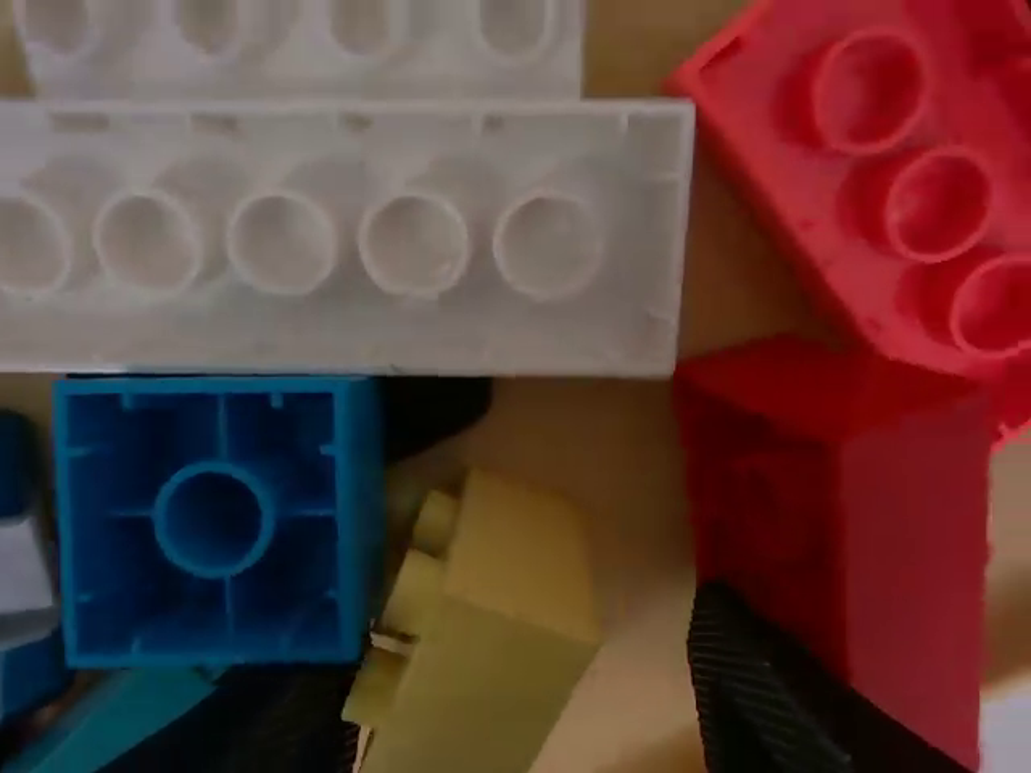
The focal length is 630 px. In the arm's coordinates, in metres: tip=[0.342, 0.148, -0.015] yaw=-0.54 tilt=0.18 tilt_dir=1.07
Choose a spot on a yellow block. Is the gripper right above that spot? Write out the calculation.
Yellow block: pixel (498, 630)
Going straight down, the gripper lands at: (532, 620)
Offset right in the image ≈ -0.003 m
Offset up in the image ≈ 0.015 m
Image right, in the arm's axes = (cos(yaw), sin(yaw)) = (cos(-0.54), sin(-0.54)) = (0.858, -0.514)
Image up, in the arm's axes = (-sin(yaw), cos(yaw)) = (0.514, 0.858)
Move = offset right × image right + offset up × image up = -0.003 × (0.858, -0.514) + 0.015 × (0.514, 0.858) = (0.005, 0.014) m
New position = tip + move = (0.342, 0.148) + (0.005, 0.014) = (0.347, 0.162) m
Length of the move = √(0.005² + 0.014²) = 0.015 m
Lined up (within 0.02 m)? 0.015 < 0.02, so yes
